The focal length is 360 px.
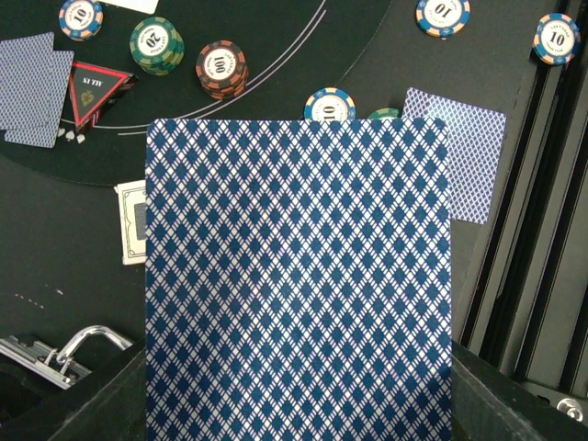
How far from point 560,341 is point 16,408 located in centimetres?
40.3

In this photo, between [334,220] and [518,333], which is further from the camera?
[518,333]

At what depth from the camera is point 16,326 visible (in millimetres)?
305

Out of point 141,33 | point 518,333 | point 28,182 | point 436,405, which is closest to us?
point 436,405

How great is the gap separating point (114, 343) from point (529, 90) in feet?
1.27

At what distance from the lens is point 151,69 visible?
293mm

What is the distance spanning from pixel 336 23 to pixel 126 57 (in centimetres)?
18.3

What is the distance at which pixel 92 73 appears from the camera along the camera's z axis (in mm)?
302

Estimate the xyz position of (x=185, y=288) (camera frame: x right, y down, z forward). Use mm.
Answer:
(-22, 13, 71)

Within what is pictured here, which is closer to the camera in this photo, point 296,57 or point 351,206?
point 351,206

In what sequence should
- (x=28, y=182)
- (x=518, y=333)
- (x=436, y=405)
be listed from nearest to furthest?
(x=436, y=405), (x=518, y=333), (x=28, y=182)

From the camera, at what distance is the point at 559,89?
0.28 meters

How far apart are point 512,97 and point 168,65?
0.27 m

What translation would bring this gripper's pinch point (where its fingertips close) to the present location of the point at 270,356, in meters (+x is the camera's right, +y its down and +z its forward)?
(-0.005, -0.007, -0.025)

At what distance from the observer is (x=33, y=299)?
30.5cm

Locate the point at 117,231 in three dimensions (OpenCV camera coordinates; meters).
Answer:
(-0.149, 0.006, 0.301)

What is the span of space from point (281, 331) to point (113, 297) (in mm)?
273

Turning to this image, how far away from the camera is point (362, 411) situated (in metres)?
0.07

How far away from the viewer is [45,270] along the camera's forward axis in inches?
12.05

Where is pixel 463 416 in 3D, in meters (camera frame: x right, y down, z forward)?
(0.031, 0.036, 0.066)

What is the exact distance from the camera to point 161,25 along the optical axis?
286 mm

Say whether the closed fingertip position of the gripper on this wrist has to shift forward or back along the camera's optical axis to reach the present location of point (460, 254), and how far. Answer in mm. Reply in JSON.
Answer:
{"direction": "forward", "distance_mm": 168}

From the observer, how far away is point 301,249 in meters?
0.07

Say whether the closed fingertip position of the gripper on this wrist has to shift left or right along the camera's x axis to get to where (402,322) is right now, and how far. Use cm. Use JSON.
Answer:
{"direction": "right", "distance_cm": 2.1}

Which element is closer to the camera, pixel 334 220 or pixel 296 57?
pixel 334 220

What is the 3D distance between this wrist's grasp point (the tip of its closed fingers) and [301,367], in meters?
0.02

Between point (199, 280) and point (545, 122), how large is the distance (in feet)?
1.03
